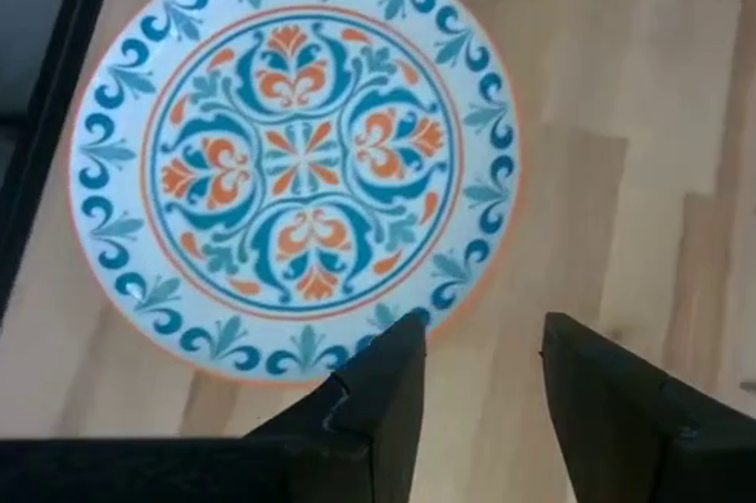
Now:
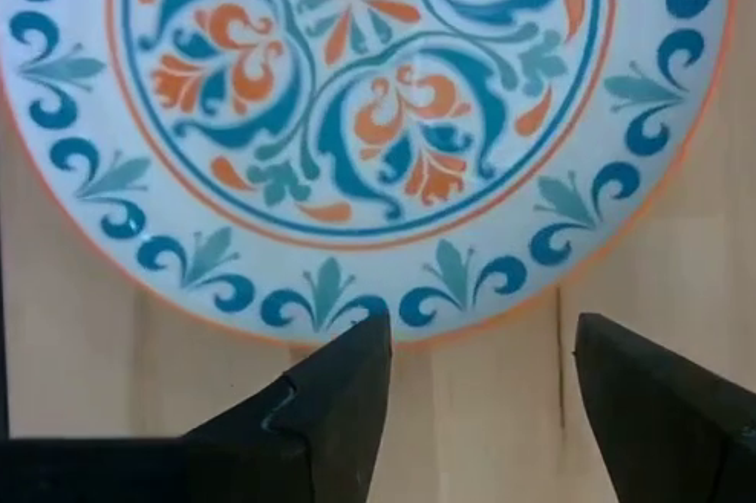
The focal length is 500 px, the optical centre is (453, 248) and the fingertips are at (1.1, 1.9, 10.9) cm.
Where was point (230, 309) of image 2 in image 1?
[161, 332]
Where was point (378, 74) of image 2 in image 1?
[302, 209]
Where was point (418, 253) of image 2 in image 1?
[291, 328]
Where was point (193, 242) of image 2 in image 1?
[154, 282]
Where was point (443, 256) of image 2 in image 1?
[305, 334]
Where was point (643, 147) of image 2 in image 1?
[439, 303]
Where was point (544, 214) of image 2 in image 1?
[371, 326]
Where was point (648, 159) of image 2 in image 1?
[438, 312]
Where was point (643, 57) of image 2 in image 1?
[458, 248]
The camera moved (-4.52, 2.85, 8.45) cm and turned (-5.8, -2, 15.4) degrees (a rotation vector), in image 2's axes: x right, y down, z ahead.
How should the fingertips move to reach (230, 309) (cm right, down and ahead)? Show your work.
Match in image 1: (161, 332)
Lens distortion: small
With the camera's turn undone = (161, 332) rotated by (5.8, 2, -15.4) degrees = (214, 349)
Shift in y = 349 − 309 = 40 px
Pixels from centre = 349 − 248 = 101 px
Depth = (focal length × move down − pixels from centre × move ahead) ÷ shift = (500 × 2.85 − 101 × 8.45) ÷ 40 = (1425 − 853.45) ÷ 40 = 571.55 ÷ 40 = 14.3 cm
Right of the camera = (x − centre x) × depth ÷ focal length = (230 − 453) × 14.3 ÷ 500 = -6.4 cm
Down from the camera = (y − centre y) × depth ÷ focal length = (309 − 248) × 14.3 ÷ 500 = 1.7 cm
From the fingertips = (right, down, depth) − fingertips = (-6.4, 1.7, 14.3) − (1.1, 1.9, 10.9) = (-7.5, -0.2, 3.4) cm
Between the fingers? no
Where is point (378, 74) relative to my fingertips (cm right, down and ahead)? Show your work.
Match in image 1: (302, 209)
Lens distortion: small
With the camera's turn undone = (302, 209) rotated by (5.8, 2, -15.4) degrees = (308, 198)
Shift in y = 198 − 74 = 124 px
Pixels from centre = 198 − 248 = -50 px
Depth = (focal length × move down − pixels from centre × move ahead) ÷ shift = (500 × 2.85 − (-50) × 8.45) ÷ 124 = (1425 − (-422.5)) ÷ 124 = 1847.5 ÷ 124 = 14.9 cm
Right of the camera = (x − centre x) × depth ÷ focal length = (378 − 453) × 14.9 ÷ 500 = -2.2 cm
Down from the camera = (y − centre y) × depth ÷ focal length = (74 − 248) × 14.9 ÷ 500 = -5.2 cm
From the fingertips = (right, down, depth) − fingertips = (-2.2, -5.2, 14.9) − (1.1, 1.9, 10.9) = (-3.3, -7.1, 4.0) cm
Between the fingers? no
